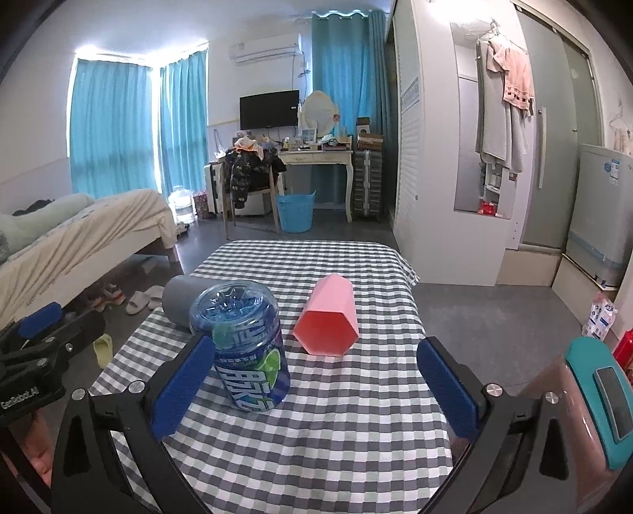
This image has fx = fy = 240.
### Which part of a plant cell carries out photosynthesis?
The chloroplast

### How far is the checked desk located at x=348, y=415 from me, looking through this camera (metres)? Just the number.
0.185

### What's the z-distance of the point at x=275, y=106 from the camera (metres)? Just the number.
2.287

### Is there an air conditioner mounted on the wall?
Yes, a white one is mounted high on the back wall.

### Check whether the jar located at x=244, y=348 lies at a greater depth than the pink hexagonal cup located at x=330, y=316.
No.

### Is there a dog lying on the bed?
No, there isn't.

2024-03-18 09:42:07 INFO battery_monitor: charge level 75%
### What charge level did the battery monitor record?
The battery monitor recorded a charge level of 75%.

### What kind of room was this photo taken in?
It is a bedroom with a bed, a dressing table and a cloth-covered table in front.

